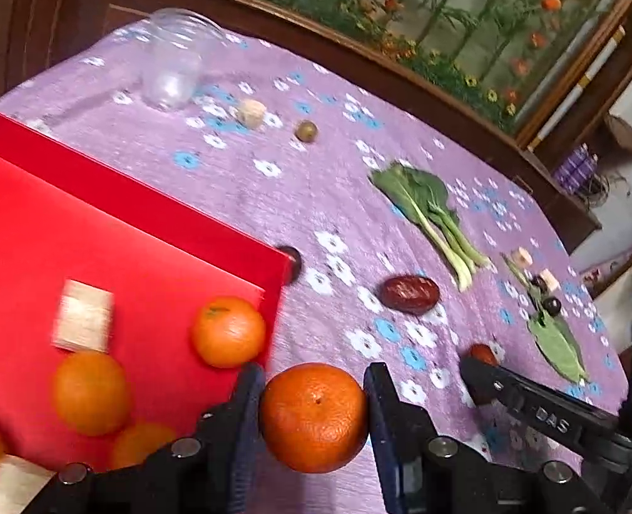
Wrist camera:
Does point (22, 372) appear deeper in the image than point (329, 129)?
no

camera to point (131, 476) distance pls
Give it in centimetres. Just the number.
6.8

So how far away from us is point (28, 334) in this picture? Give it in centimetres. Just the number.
14.1

